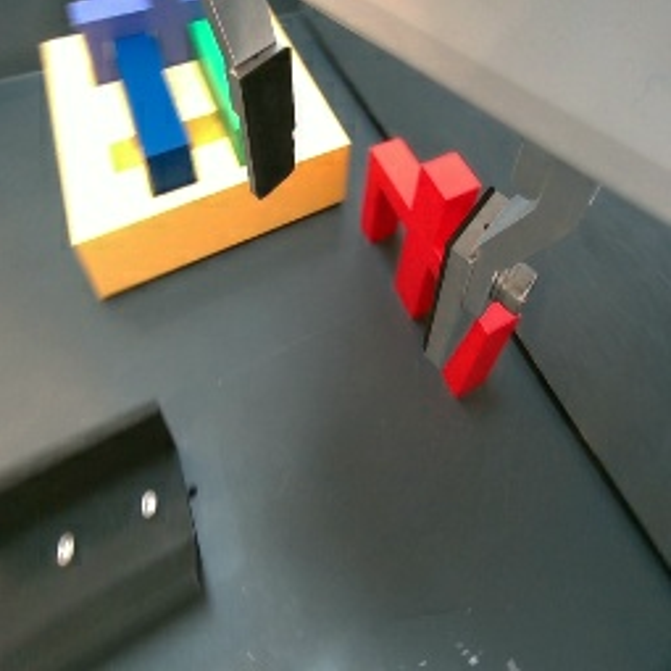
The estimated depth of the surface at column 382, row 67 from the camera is 18.0 inches.
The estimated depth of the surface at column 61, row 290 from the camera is 13.3 inches.
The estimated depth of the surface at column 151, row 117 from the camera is 12.5 inches.
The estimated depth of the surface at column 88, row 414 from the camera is 11.5 inches.
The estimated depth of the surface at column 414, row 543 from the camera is 10.7 inches.
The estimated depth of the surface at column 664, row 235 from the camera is 11.3 inches.
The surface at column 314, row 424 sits 11.9 inches from the camera.
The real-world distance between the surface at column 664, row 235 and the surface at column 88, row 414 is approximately 16.5 inches.
